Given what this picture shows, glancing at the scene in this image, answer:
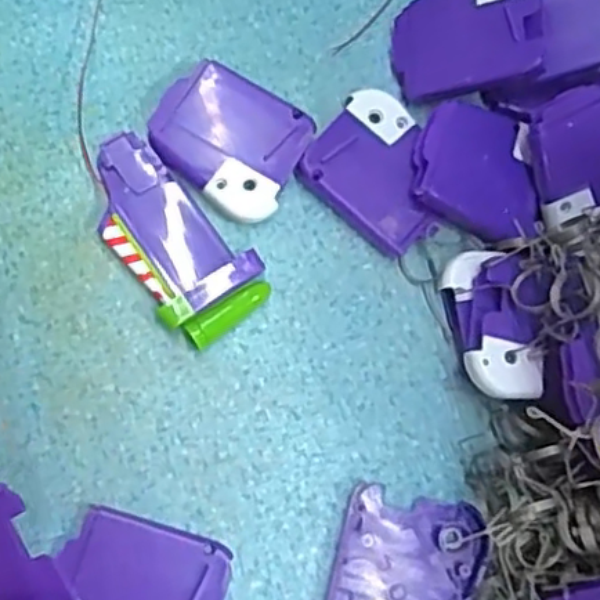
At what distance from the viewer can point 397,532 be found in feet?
1.036

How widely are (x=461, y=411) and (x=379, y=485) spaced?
0.146 ft

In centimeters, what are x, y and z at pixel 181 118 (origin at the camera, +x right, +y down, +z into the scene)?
(-4.8, -7.5, 32.9)

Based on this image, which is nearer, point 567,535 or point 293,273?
point 567,535

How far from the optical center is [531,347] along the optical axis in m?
0.307

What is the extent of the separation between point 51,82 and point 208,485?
0.584 feet

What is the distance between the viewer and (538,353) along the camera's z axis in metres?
0.308

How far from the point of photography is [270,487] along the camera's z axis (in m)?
0.316

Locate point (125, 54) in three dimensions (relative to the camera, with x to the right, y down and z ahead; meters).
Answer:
(-0.075, -0.105, 0.339)

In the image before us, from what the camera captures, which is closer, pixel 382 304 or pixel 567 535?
pixel 567 535

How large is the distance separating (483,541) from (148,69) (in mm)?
230

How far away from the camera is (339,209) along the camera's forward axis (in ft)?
1.092

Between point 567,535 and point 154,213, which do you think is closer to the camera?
point 567,535

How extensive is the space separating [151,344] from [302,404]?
2.50 inches

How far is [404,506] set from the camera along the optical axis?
0.320 m

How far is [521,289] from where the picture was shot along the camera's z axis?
0.310m

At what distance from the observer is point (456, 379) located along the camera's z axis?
334mm

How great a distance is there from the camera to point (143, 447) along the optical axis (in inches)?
12.29

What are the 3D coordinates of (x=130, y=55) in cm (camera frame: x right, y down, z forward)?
(-7.2, -10.4, 34.0)

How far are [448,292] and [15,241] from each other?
17.4cm

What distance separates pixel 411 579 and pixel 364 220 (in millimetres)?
138
